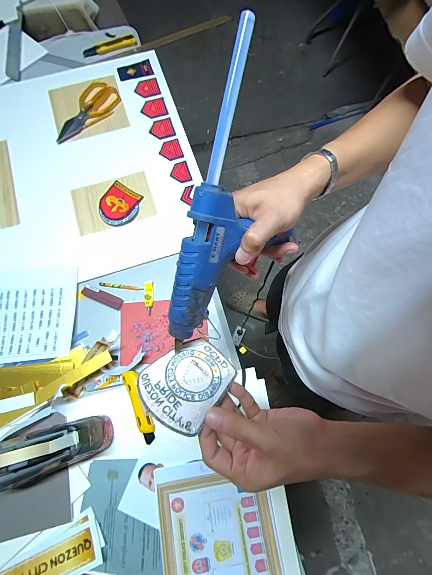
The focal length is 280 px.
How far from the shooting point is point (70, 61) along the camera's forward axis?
84.6 centimetres

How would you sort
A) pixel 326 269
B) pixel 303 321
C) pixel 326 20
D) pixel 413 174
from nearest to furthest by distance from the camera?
1. pixel 413 174
2. pixel 326 269
3. pixel 303 321
4. pixel 326 20

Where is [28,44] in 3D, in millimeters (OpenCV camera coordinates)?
(-580, -754, 858)

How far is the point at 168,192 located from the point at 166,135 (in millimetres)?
179

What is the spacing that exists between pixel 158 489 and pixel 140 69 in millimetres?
1092

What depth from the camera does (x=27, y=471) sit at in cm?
46.2

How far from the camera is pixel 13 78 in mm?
831

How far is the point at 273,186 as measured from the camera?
0.279 metres

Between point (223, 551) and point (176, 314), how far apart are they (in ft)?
1.676

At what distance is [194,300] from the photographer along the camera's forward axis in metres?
0.265

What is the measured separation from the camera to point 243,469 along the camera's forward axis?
0.845ft

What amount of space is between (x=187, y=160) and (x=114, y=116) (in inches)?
9.95

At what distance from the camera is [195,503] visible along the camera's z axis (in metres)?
0.522

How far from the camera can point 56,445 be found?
46.8 centimetres

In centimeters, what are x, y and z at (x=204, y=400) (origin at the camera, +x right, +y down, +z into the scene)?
(-1.1, 11.0, 26.9)

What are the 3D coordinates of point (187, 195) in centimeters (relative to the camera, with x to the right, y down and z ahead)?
(-7.4, -23.6, 71.4)

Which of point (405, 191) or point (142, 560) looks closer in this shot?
point (405, 191)

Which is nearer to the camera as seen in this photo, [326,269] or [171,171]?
[326,269]

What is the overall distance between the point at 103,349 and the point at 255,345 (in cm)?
86.4

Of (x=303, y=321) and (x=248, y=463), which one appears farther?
(x=303, y=321)

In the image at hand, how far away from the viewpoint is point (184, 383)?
0.277 m

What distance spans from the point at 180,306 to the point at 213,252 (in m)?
0.061

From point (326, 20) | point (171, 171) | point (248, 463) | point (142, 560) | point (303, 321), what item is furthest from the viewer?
point (326, 20)
